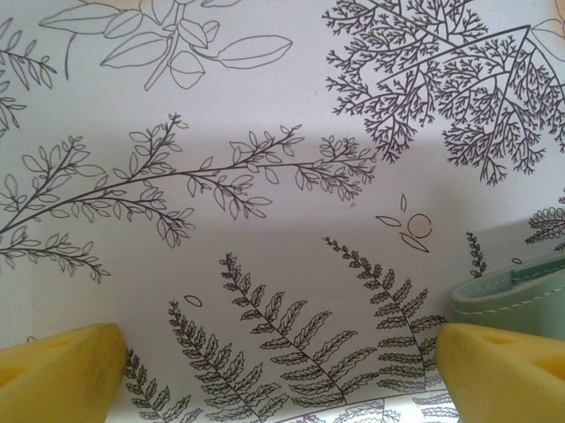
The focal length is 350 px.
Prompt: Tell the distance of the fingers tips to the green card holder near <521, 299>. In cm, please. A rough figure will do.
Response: 6 cm

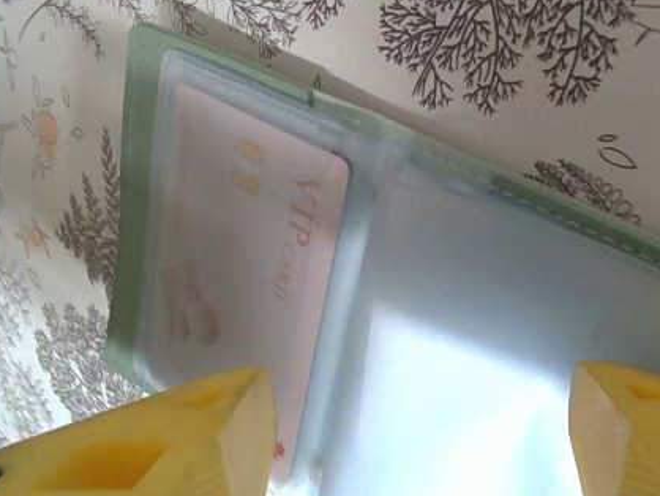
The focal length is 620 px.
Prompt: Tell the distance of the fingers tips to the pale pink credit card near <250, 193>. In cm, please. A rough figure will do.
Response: 6 cm

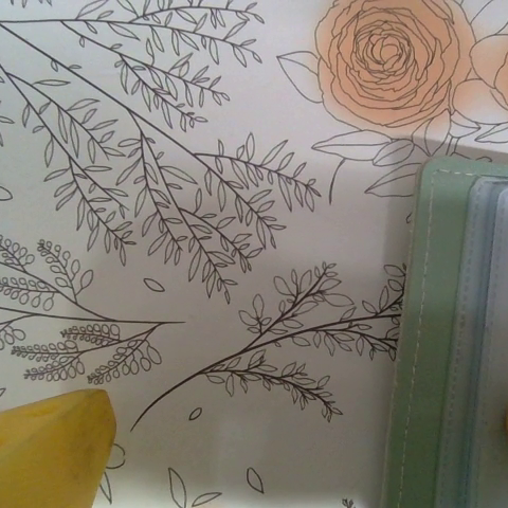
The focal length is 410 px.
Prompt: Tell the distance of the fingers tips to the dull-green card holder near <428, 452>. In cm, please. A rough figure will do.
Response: 3 cm

